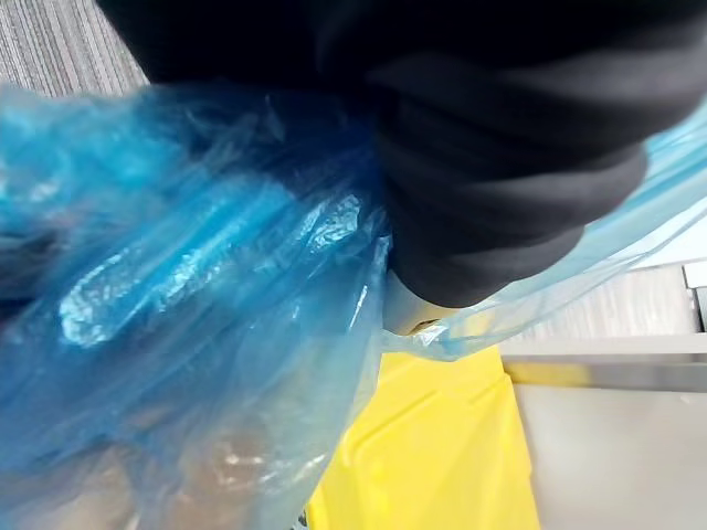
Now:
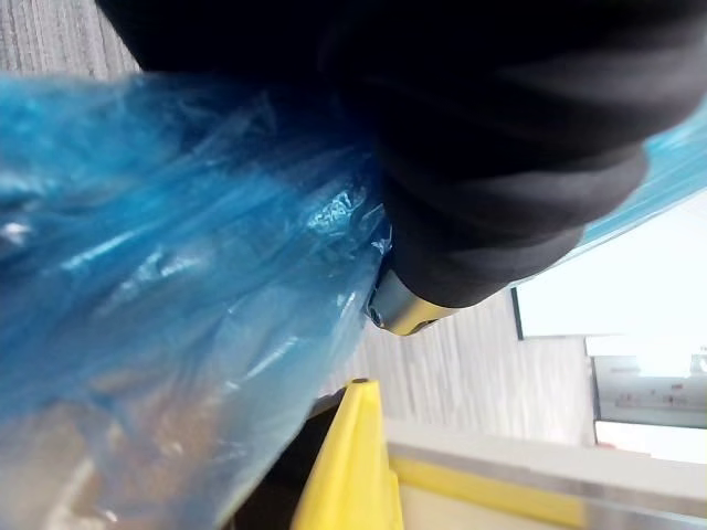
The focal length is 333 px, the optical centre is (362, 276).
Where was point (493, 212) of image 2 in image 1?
on the gripper
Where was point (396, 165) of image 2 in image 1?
on the gripper
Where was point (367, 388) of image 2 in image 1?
hidden
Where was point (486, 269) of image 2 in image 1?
on the gripper
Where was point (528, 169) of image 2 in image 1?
on the gripper
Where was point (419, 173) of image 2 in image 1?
on the gripper
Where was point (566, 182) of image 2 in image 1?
on the gripper
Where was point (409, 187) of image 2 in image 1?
on the gripper
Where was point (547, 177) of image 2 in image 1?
on the gripper
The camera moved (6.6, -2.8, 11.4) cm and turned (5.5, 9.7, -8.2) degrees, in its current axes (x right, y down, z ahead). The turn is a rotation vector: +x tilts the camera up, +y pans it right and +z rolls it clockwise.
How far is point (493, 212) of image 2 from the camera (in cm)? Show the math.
In image 1: it moves with the camera, so can't triangulate
Depth ≈ 6.8 cm
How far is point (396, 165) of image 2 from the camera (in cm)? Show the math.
In image 1: it moves with the camera, so can't triangulate
Depth ≈ 7.6 cm
